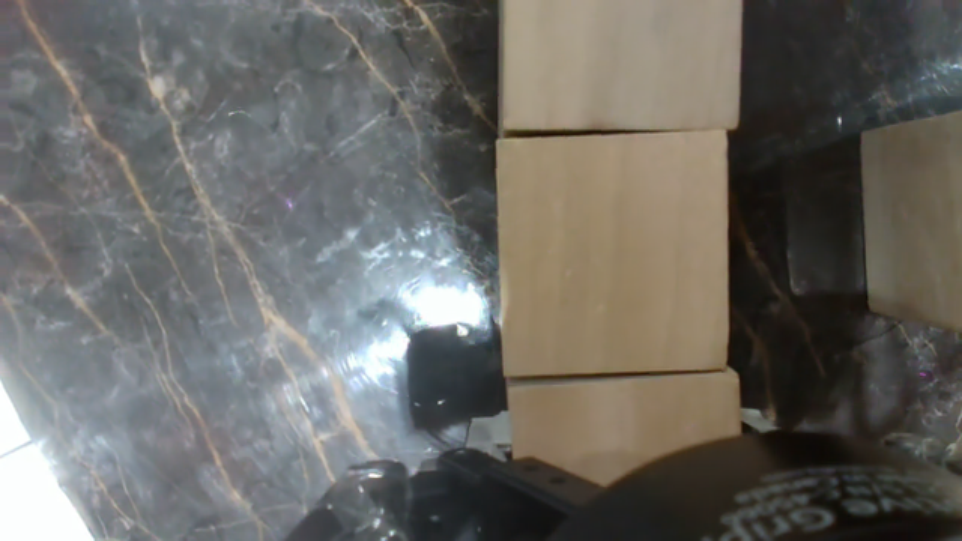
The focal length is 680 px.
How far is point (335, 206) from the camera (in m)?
0.23
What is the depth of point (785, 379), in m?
0.23
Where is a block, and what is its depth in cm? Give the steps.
Pixel: (612, 200)
Edge pixels: (610, 136), (618, 373)
Size in pixels = sqrt((618 - 610)^2 + (373 - 136)^2) = 237 px
True size ≈ 6.0 cm
Depth = focal length * true size / size in pixels = 680 * 6.0 / 237 = 17.2 cm
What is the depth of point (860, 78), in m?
0.23
